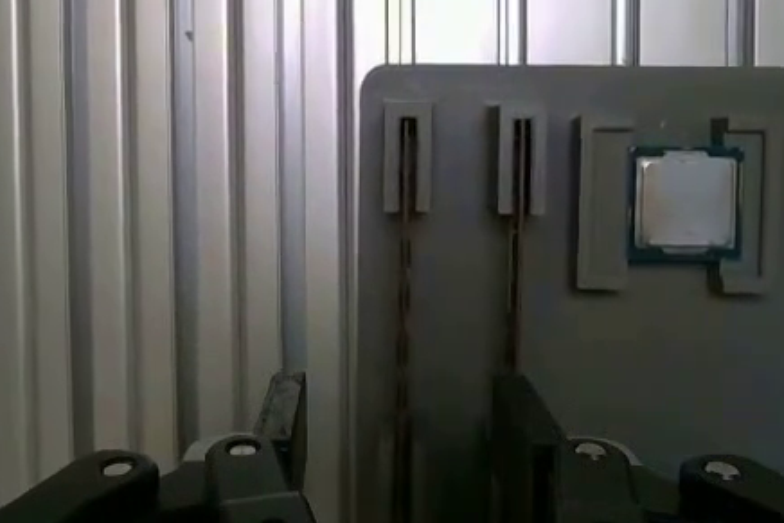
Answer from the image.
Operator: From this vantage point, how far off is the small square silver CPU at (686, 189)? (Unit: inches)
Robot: 8.9 inches
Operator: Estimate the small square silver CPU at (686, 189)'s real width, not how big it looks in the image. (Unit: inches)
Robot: 1.3 inches
